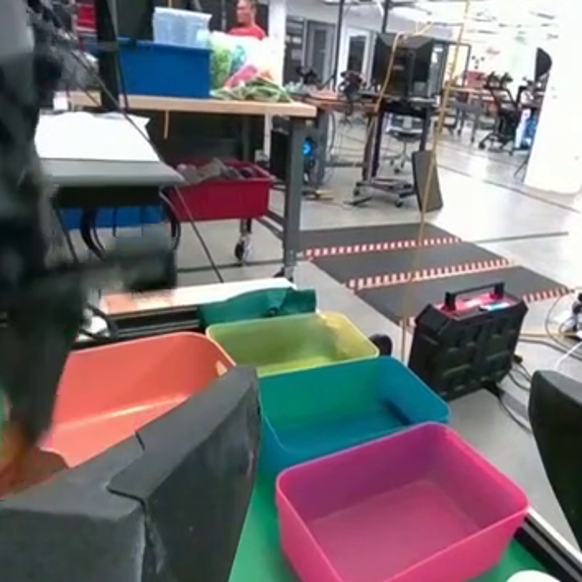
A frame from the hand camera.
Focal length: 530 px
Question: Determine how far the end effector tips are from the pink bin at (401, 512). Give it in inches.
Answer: 17.5 inches

